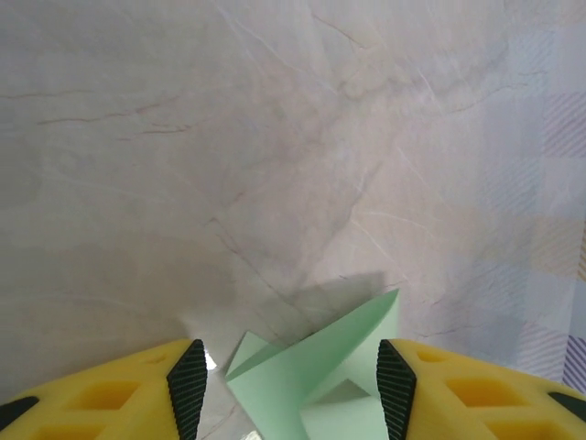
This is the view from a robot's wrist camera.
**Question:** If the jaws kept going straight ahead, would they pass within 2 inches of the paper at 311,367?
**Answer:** Yep

